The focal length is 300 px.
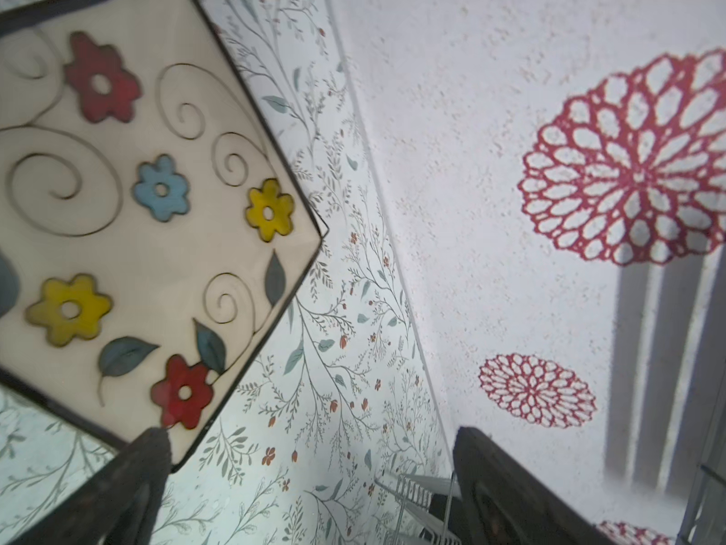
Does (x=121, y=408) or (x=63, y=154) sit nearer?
(x=63, y=154)

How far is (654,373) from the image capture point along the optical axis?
491 mm

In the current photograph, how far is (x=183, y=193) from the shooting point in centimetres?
18.4

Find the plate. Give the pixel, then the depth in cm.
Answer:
(114, 203), 15.0 cm

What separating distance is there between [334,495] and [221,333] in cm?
29.3

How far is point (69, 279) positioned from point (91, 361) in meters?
0.04

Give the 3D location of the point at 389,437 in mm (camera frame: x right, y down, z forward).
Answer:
(37, 248, 507)

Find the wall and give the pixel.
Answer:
[468,212]

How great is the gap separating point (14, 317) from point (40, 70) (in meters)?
0.11

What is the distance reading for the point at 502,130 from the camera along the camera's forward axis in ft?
1.31

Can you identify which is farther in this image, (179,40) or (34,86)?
(179,40)

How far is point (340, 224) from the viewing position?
383 millimetres

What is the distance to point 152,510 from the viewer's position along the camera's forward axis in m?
0.08

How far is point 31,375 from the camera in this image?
0.12 metres

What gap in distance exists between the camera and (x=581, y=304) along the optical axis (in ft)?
1.58

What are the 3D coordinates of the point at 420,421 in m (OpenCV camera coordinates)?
(0.103, 0.266, 0.612)

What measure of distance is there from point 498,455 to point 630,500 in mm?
781

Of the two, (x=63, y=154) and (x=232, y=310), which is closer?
(x=63, y=154)

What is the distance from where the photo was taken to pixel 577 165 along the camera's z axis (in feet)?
1.28
